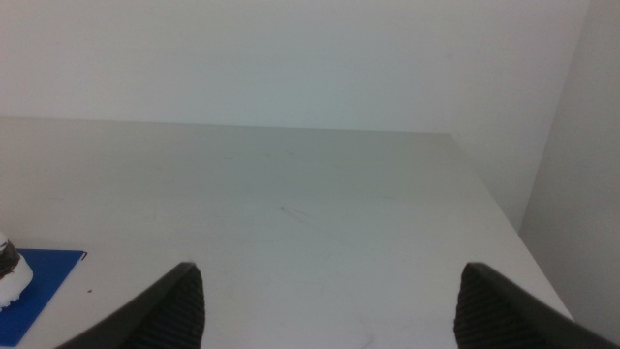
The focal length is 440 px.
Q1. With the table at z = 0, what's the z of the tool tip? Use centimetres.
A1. 15.5

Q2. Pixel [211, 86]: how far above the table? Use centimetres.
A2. 6.1

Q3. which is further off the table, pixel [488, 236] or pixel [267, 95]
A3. pixel [267, 95]

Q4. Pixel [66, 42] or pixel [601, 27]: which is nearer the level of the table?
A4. pixel [66, 42]

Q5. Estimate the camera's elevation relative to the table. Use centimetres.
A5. 23.9

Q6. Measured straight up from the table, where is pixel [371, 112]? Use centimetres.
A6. 3.0

